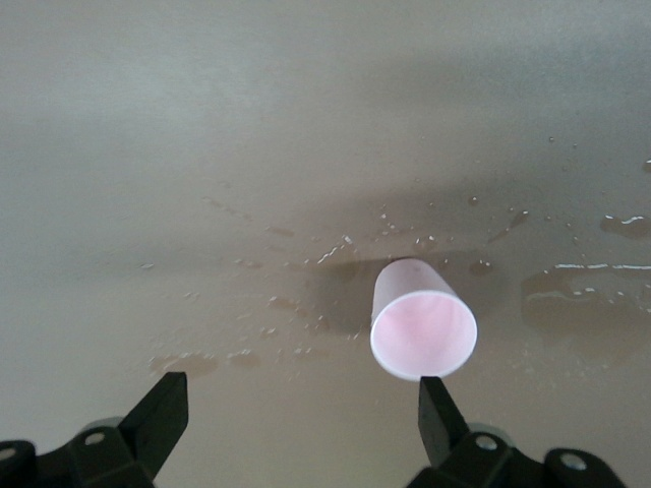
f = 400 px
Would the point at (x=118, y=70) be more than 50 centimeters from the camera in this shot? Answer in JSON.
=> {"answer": false}
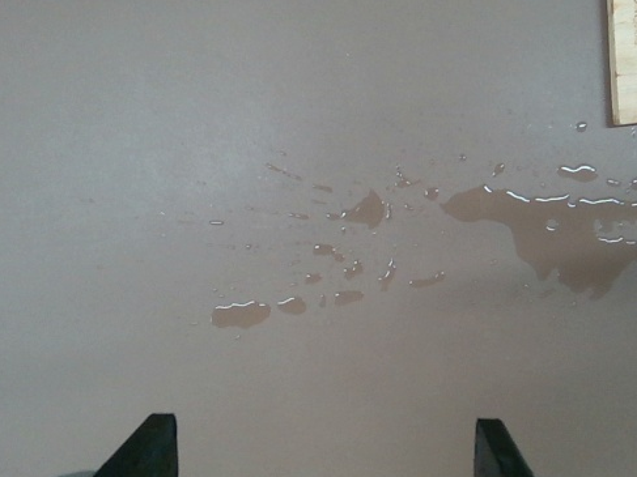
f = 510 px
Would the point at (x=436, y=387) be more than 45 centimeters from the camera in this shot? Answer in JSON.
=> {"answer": true}
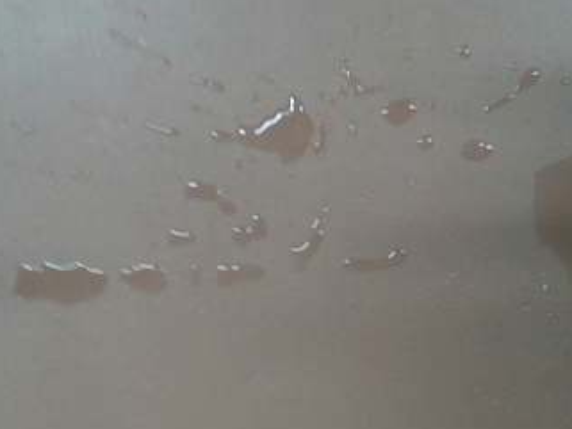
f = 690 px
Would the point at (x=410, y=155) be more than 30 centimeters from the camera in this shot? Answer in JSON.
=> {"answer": true}
